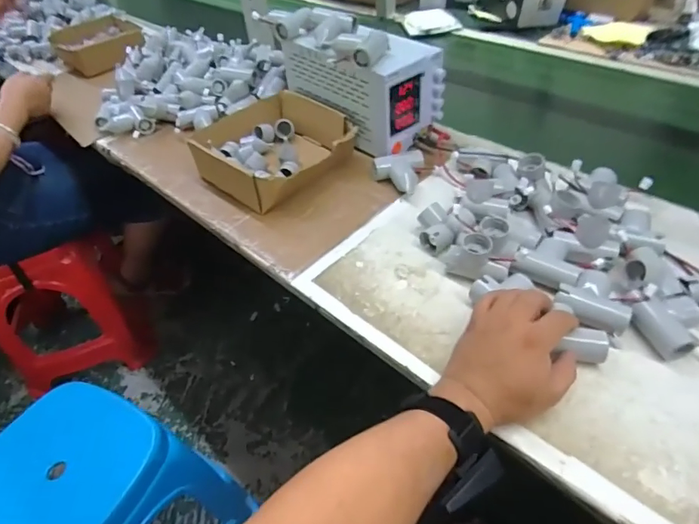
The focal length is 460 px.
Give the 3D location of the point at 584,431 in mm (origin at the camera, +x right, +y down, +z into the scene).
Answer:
(220, 159, 427)

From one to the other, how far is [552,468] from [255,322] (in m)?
1.191

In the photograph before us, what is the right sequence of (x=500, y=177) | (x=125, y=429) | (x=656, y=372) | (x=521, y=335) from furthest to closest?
(x=125, y=429), (x=500, y=177), (x=656, y=372), (x=521, y=335)

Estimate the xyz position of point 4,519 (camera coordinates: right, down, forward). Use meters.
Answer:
(-0.516, 0.385, 0.683)

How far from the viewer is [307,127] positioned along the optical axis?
859 mm

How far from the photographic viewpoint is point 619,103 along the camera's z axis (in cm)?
131.3

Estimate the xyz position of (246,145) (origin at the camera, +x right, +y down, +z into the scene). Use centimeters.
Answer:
(-17.3, -19.6, 76.6)

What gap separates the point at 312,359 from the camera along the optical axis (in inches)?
51.46

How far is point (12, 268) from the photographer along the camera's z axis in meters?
1.100

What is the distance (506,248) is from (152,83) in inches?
33.81

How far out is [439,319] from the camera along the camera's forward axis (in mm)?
529

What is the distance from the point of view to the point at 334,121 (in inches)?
33.39

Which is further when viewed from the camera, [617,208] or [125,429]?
[125,429]

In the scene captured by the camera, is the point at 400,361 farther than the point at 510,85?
No

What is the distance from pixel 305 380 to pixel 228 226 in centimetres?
72.7

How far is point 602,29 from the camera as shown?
3.475ft

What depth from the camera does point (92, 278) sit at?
4.079ft

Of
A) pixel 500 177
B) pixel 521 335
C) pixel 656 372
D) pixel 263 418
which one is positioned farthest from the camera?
pixel 263 418

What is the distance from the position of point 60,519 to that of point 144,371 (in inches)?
29.91

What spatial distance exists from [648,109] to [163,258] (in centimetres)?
147.6

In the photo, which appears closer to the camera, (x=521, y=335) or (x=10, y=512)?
(x=521, y=335)

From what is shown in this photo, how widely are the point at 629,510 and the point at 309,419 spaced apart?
3.093 feet

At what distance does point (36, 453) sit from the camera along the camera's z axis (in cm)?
74.3
